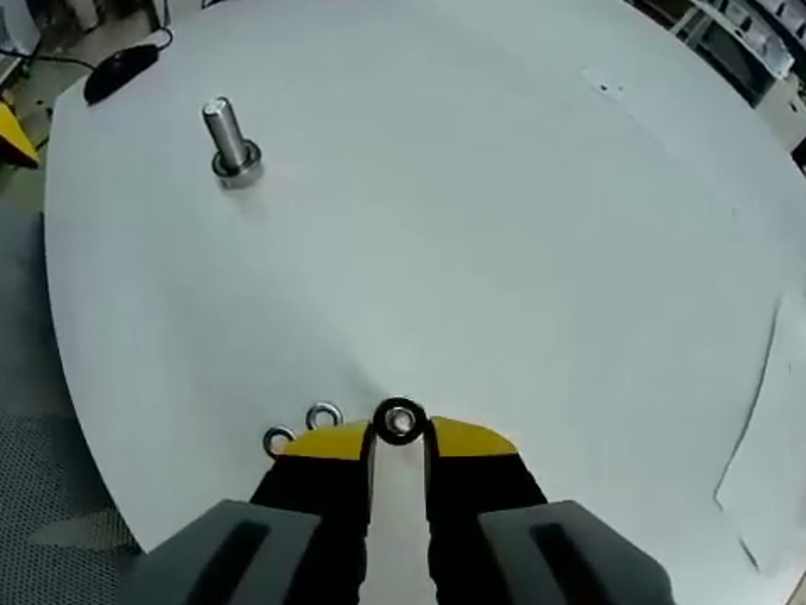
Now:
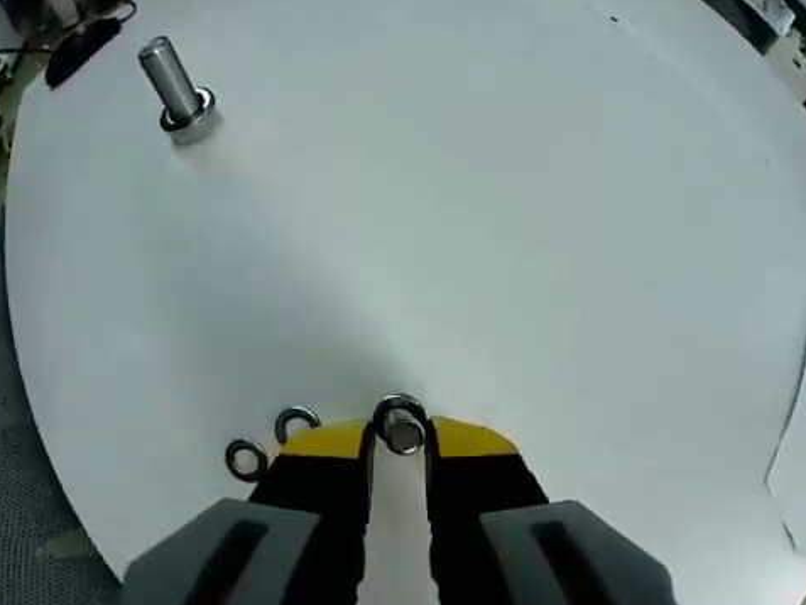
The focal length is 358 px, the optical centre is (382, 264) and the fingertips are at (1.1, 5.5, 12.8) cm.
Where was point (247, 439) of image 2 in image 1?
[281, 426]
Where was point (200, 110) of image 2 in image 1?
[248, 161]
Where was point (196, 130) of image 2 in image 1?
[243, 178]
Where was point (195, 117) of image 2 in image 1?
[243, 167]
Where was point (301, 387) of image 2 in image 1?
[322, 392]
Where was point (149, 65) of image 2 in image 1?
[211, 121]
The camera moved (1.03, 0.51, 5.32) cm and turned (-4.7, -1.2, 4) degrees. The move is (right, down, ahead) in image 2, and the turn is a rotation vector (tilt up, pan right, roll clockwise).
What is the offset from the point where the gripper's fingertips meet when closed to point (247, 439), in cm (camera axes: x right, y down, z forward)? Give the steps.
Match in image 1: (281, 426)
Lens distortion: too large to triangulate
Depth by eye ≈ 13.1 cm
Right of the camera ≈ -5.7 cm
Down from the camera ≈ 7.4 cm
Offset = (right, down, depth) - fingertips = (-5.7, 7.4, 13.1) - (1.1, 5.5, 12.8) = (-6.8, 1.9, 0.3) cm
Is that point where the fingertips would close? no
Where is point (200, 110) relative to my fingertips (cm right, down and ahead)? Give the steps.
Match in image 1: (248, 161)
Lens distortion: too large to triangulate
Depth by eye ≈ 17.5 cm
Right of the camera ≈ -10.6 cm
Down from the camera ≈ -9.0 cm
Offset = (right, down, depth) - fingertips = (-10.6, -9.0, 17.5) - (1.1, 5.5, 12.8) = (-11.7, -14.5, 4.7) cm
Is that point where the fingertips would close? no
